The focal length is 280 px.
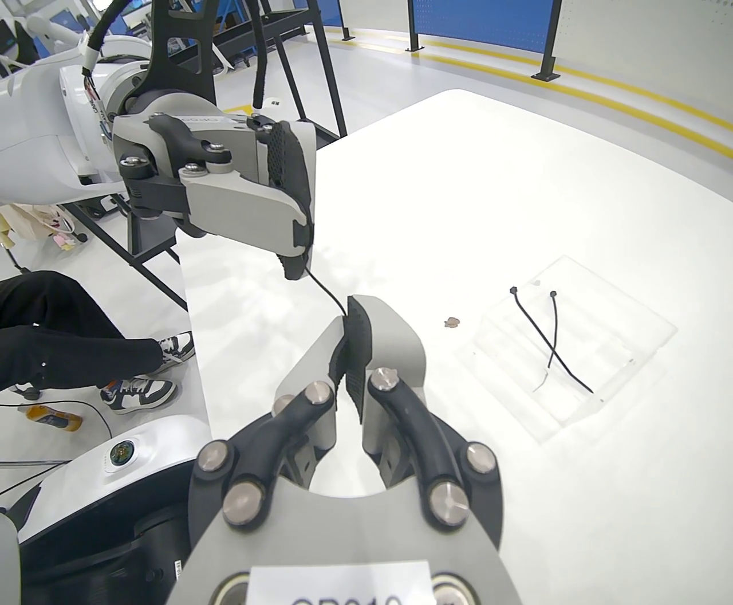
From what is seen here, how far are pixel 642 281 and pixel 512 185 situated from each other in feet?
0.569

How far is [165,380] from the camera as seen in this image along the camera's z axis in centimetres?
85.3

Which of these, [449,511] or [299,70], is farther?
[299,70]

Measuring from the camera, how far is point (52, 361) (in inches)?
23.92

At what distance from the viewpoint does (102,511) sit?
1.577 ft

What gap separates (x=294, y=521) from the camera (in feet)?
0.187

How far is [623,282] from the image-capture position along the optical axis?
0.790ft

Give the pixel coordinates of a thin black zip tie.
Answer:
[324, 286]

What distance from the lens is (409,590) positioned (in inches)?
1.88

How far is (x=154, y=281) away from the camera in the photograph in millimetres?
780

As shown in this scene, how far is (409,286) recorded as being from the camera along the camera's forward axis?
28.9 centimetres

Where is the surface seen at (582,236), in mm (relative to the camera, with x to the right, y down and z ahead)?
(234, -65, 276)

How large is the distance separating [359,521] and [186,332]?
1.058 m

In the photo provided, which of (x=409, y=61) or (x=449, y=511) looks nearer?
(x=449, y=511)

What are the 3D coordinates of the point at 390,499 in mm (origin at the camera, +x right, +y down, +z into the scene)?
(7, 44, 60)

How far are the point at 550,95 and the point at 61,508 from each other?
2.416 m

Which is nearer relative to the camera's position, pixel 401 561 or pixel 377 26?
pixel 401 561

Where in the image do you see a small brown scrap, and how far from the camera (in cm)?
(452,323), 25.5 cm

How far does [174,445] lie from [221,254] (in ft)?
1.258
